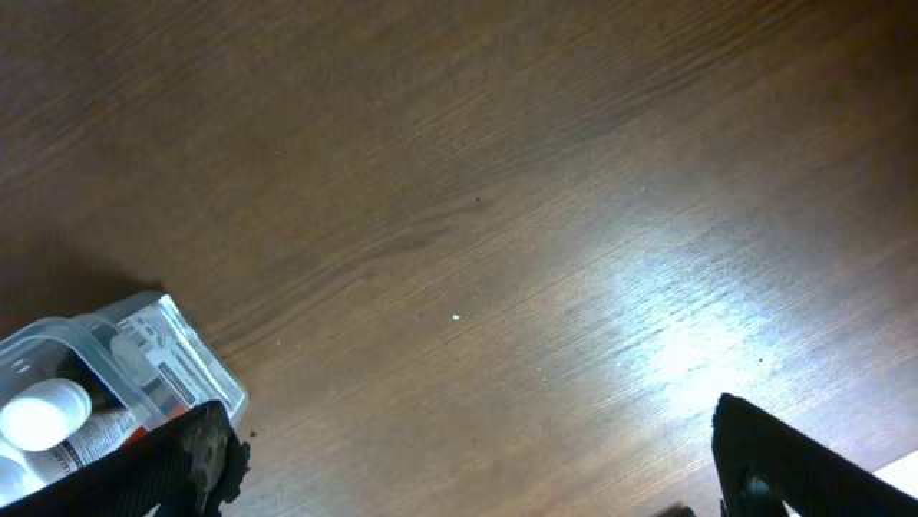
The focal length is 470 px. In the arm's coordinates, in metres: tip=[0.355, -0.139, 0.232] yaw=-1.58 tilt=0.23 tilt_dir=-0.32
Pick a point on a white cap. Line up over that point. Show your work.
White cap: pixel (46, 411)
Going straight down, the gripper lands at: (432, 234)
Gap right in the picture: about -0.186 m
Gap up in the picture: about -0.067 m
Picture right, in the arm's axes = (cos(yaw), sin(yaw)) = (cos(-1.58), sin(-1.58)) = (-0.009, -1.000)
Picture up, in the arm's axes = (-sin(yaw), cos(yaw)) = (1.000, -0.009)
Move = gap right * picture right + gap up * picture up = -0.186 * (-0.009, -1.000) + (-0.067) * (1.000, -0.009) = (-0.065, 0.187) m
New position = tip + move = (0.355, -0.139) + (-0.065, 0.187) = (0.290, 0.048) m
Length of the move = sqrt((-0.065)^2 + 0.187^2) = 0.198 m
Already lined up (within 0.02 m)? 0.198 >= 0.02, so no
